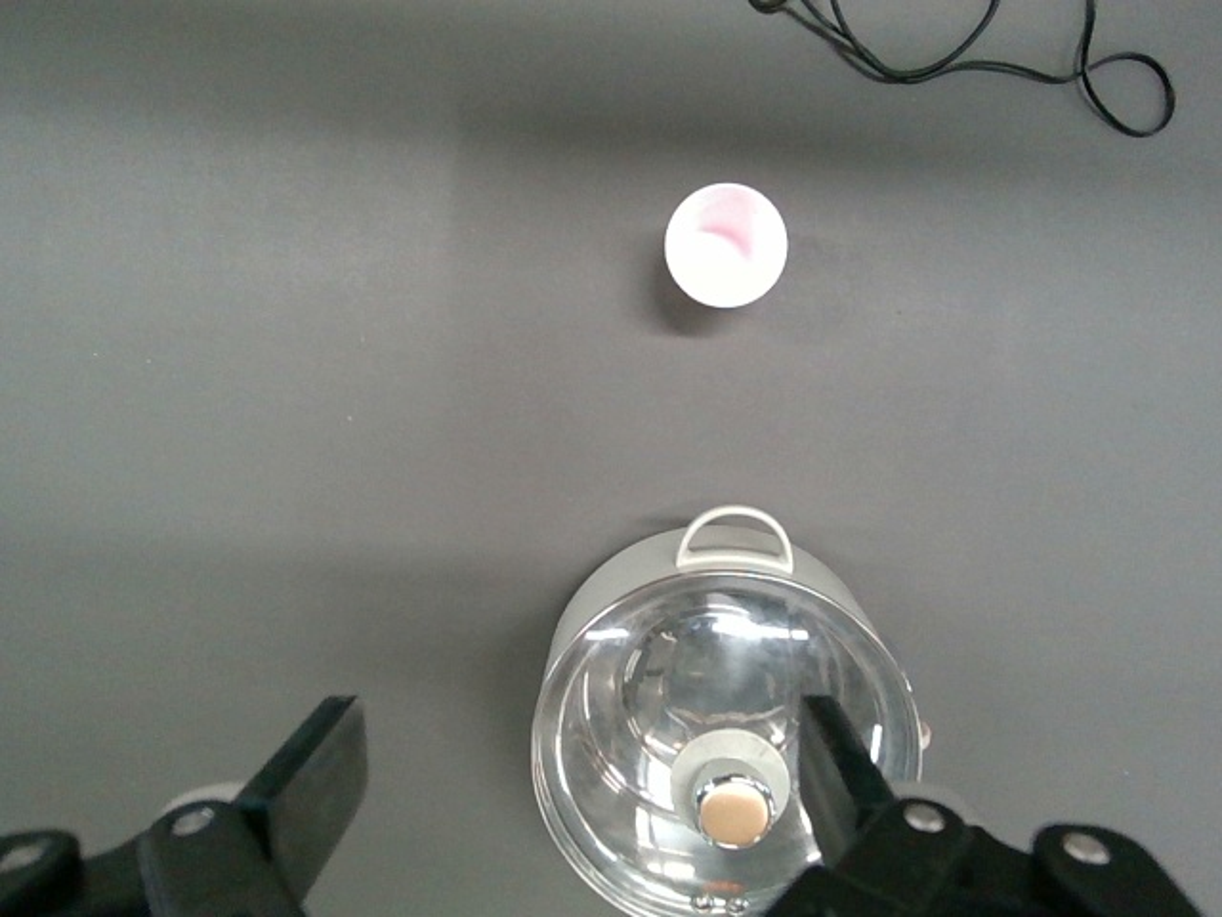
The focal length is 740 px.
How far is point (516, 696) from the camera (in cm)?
59.5
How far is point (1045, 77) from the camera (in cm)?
52.5
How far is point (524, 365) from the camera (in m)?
0.563
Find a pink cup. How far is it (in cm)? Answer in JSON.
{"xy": [726, 245], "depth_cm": 52.9}
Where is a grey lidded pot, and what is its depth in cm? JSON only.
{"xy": [736, 746], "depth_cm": 41.2}
